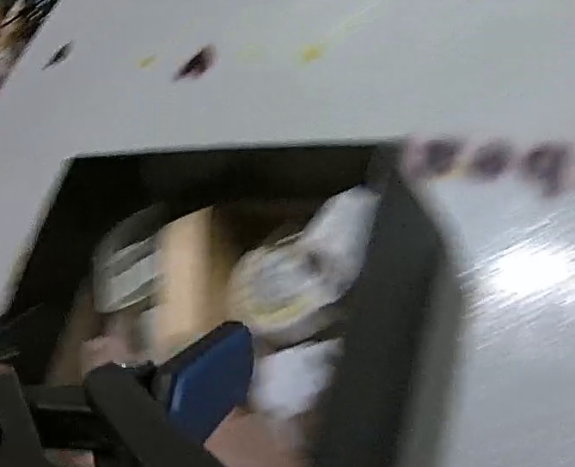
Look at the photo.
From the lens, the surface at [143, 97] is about 17.6 in away.
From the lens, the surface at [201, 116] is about 15.7 in away.
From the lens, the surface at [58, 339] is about 12.7 in away.
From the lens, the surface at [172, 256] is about 11.5 in away.
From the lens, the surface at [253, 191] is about 11.5 in away.
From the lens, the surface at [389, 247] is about 8.6 in away.
